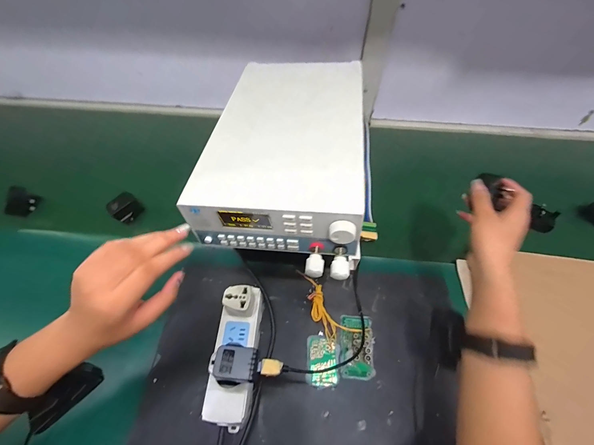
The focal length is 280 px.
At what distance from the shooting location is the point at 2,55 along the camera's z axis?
1352 mm

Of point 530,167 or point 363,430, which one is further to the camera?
point 530,167

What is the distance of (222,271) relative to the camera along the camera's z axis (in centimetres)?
47.6

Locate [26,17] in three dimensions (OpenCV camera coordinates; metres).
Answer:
(-1.239, -0.938, 1.298)

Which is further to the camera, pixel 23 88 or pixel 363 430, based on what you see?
pixel 23 88

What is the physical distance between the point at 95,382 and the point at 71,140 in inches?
30.35

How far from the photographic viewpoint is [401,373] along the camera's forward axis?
0.39 m

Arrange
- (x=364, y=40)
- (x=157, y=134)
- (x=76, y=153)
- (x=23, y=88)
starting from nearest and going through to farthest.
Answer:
(x=364, y=40) → (x=76, y=153) → (x=157, y=134) → (x=23, y=88)

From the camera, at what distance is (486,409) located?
269 mm

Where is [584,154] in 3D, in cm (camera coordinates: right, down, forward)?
(79.3, -18.7, 78.3)

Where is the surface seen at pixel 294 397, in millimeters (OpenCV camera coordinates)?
(-3, 235, 381)

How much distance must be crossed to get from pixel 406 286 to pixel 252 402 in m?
0.29

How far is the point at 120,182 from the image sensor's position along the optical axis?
3.232ft

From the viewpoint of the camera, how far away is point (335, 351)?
0.41 metres

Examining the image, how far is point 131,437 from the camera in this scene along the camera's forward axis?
354 millimetres

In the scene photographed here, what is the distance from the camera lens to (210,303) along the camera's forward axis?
453 mm

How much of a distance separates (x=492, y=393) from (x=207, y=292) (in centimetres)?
38.7

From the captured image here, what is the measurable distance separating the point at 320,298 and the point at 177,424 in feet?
0.82

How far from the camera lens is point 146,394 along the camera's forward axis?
381 mm

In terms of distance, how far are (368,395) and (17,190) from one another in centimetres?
71.9

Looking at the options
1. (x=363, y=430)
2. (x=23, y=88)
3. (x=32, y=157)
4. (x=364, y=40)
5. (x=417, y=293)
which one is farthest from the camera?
(x=23, y=88)

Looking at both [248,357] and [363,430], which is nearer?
[248,357]

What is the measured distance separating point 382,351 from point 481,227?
216 mm
